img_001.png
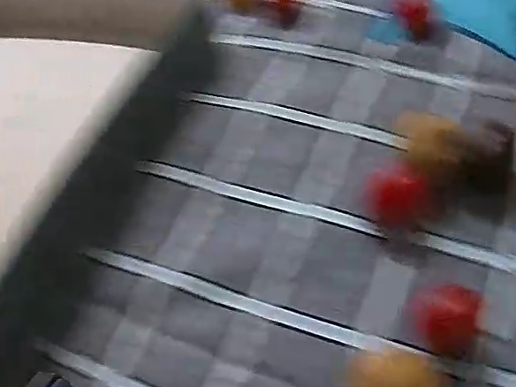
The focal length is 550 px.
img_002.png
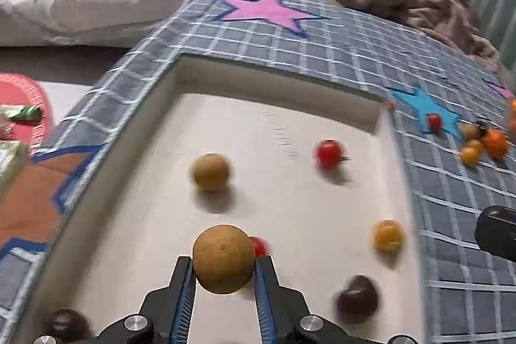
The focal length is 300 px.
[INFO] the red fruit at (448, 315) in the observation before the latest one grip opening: 0.021m.
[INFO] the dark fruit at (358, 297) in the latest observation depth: 0.148m.
